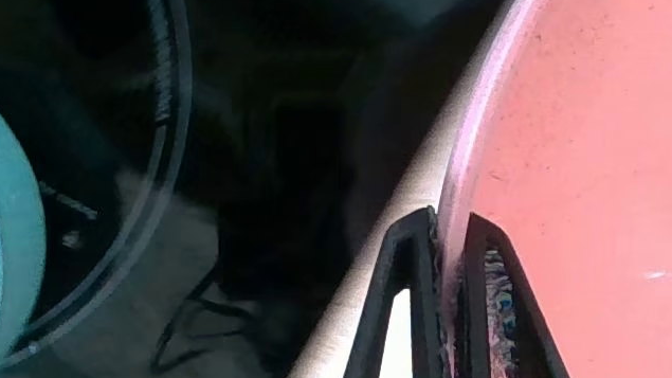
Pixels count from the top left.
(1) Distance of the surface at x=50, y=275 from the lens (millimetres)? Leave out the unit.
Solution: 216
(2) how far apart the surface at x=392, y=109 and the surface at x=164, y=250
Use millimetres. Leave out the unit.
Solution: 84
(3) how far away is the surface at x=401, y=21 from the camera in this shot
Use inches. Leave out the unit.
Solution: 8.9
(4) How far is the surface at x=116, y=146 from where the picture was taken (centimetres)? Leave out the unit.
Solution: 21.7
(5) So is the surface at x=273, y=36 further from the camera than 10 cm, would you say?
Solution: Yes
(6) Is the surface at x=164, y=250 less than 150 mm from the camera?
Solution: No
